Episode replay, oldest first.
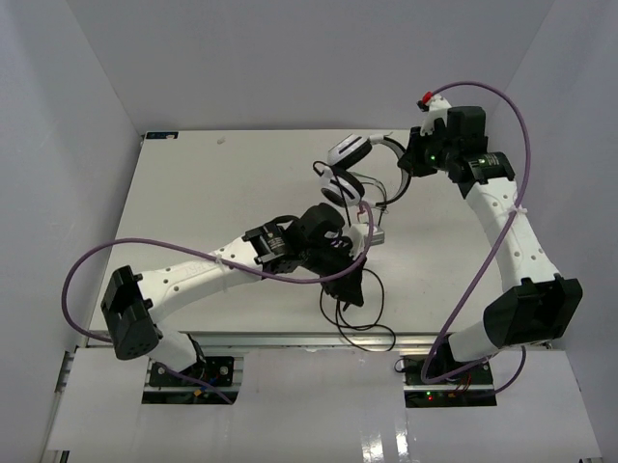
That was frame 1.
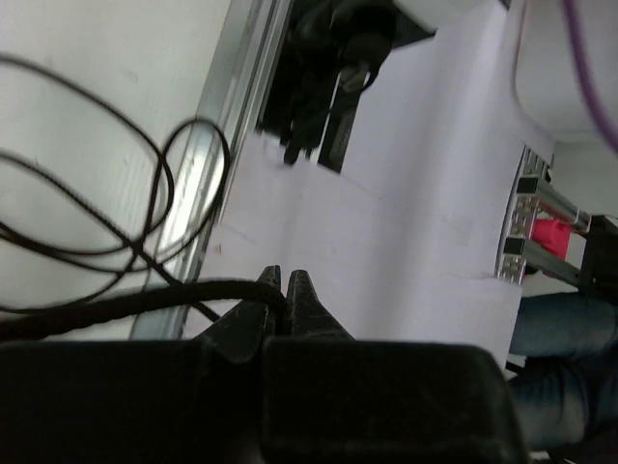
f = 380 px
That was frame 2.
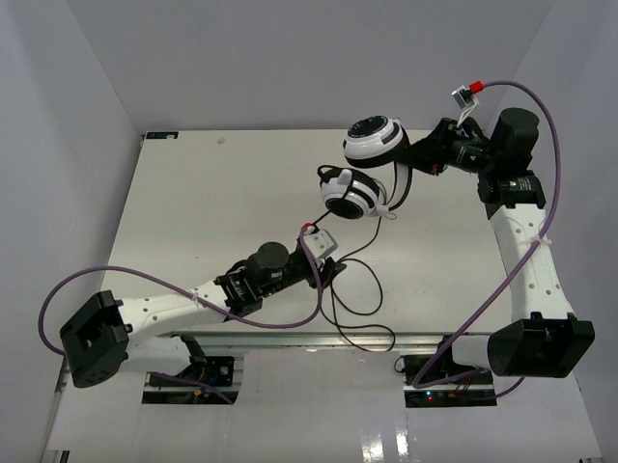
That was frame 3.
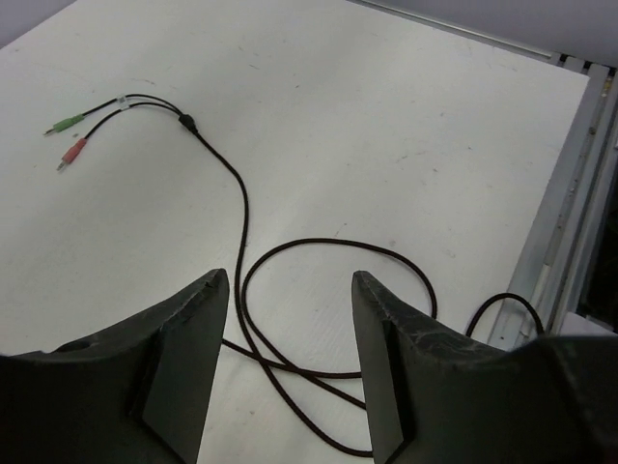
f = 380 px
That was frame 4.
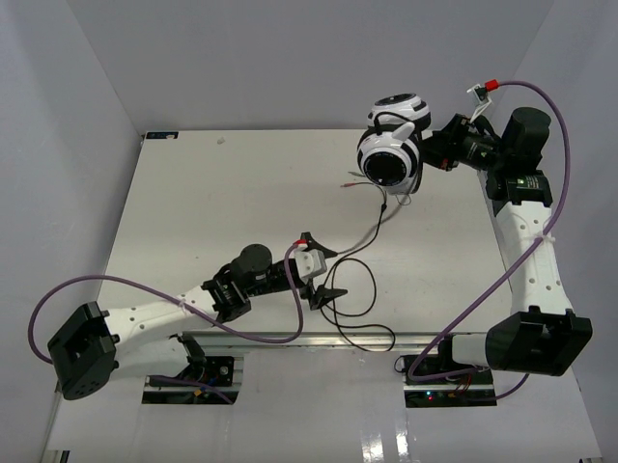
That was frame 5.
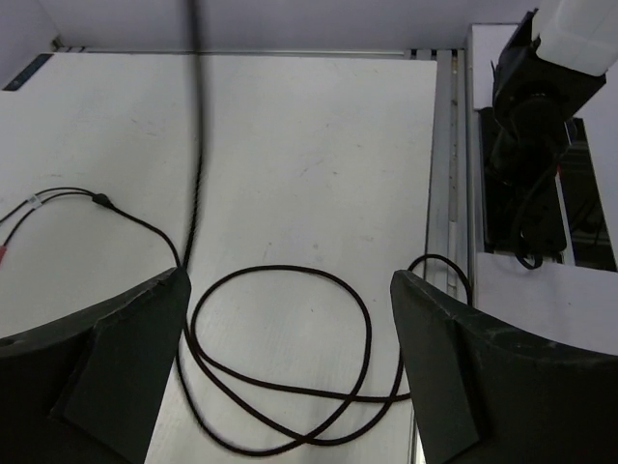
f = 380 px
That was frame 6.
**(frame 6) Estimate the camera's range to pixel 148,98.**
56.6 cm

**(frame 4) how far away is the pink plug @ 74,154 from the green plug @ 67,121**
5.2 cm

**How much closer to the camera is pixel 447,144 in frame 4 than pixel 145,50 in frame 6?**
28.9 cm

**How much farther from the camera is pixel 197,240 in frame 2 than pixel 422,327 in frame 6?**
22.3 cm

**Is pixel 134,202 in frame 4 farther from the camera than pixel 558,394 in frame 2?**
no

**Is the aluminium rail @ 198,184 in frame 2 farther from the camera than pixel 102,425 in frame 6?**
yes

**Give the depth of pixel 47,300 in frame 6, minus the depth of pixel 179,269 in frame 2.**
6.0 cm

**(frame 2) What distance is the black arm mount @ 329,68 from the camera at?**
36.6 cm

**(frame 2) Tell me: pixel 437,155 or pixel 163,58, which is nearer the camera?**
pixel 163,58

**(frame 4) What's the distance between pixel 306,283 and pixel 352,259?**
4.8 cm

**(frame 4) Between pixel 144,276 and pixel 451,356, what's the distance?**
33.2 cm

